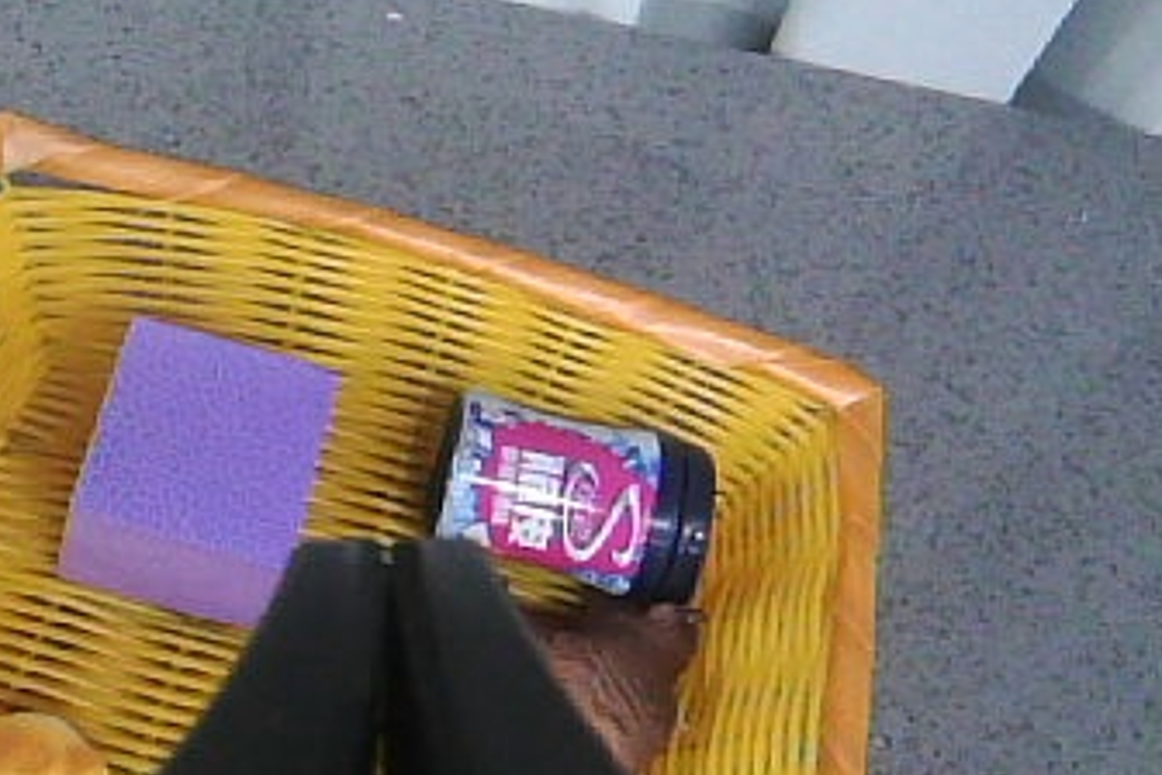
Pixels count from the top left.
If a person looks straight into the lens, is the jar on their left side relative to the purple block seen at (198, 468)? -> yes
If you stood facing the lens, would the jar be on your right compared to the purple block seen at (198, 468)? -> no
